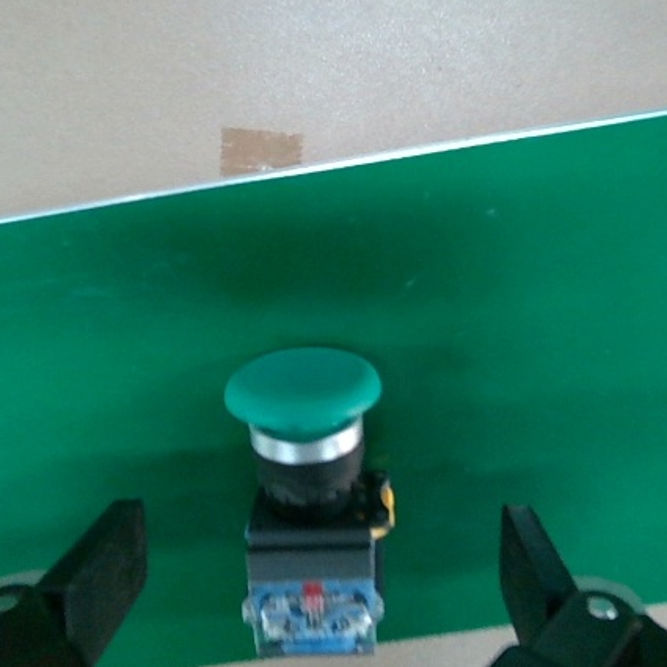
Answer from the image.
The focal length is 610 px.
to get centred horizontally in the frame, the green tray at column 606, row 319 needs to go left.
Which way the green tray at column 606, row 319 moves to reach the green-capped button, left or right in the image: left.
